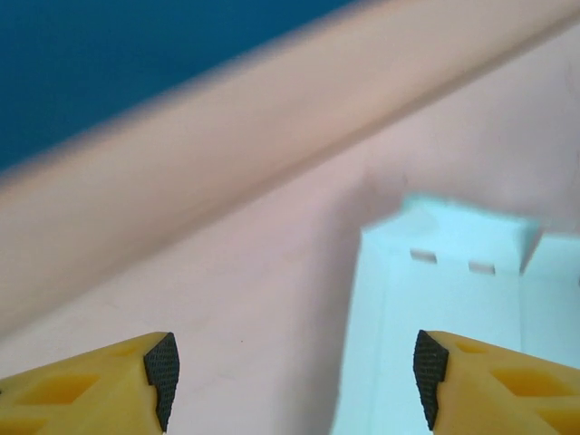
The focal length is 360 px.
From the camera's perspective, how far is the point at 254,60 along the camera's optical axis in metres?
0.216

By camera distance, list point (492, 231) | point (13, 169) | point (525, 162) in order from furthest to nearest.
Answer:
point (525, 162) → point (492, 231) → point (13, 169)

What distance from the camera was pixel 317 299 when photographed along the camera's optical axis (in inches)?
10.99

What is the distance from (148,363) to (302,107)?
0.756 ft

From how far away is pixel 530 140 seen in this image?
32.0 centimetres

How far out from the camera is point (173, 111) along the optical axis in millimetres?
215

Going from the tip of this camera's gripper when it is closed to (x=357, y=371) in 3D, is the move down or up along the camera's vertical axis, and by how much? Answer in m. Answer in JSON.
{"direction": "down", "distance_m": 0.076}

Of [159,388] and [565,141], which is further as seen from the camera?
[565,141]

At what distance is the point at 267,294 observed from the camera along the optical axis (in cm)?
28.4

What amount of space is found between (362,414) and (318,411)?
0.100ft

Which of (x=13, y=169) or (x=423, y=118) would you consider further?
(x=423, y=118)

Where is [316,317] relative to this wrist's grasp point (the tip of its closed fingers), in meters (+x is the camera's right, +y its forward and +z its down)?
(0.019, 0.180, 0.042)

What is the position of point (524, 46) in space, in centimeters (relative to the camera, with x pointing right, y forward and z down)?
(24.0, 36.3, -17.5)

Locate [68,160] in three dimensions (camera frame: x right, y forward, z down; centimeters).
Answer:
(-12.8, 20.4, -3.2)

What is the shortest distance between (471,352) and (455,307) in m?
0.213

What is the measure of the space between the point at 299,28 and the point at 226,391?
25.0 centimetres

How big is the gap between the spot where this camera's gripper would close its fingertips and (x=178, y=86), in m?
0.168

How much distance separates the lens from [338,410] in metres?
0.247

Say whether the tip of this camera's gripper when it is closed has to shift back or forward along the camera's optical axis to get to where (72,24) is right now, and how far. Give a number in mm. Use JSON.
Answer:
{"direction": "forward", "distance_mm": 58}

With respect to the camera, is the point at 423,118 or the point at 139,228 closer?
the point at 139,228

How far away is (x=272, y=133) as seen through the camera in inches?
10.97

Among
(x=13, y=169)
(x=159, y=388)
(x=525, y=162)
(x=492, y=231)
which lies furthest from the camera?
(x=525, y=162)

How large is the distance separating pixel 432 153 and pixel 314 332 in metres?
0.190

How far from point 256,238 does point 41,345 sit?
0.193 meters

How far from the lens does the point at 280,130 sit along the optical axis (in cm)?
28.1

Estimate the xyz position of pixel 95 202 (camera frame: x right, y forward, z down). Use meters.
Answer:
(-0.133, 0.242, -0.010)

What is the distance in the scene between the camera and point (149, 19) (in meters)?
0.167
